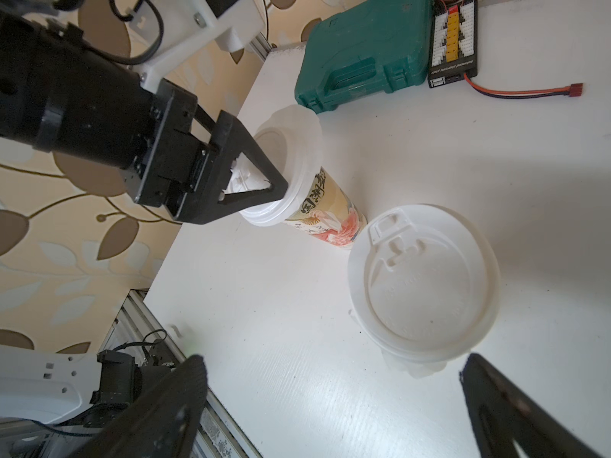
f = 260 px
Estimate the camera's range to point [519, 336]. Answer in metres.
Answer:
Close to 0.235 metres.
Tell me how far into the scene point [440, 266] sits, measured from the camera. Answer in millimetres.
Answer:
Roughly 138 millimetres from the viewpoint.
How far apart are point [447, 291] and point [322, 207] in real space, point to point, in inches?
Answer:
Just about 6.3 inches.
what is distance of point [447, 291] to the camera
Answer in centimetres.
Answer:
About 13.3 centimetres from the camera.
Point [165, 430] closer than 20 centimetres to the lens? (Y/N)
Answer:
Y
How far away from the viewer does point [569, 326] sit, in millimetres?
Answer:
About 216 millimetres.
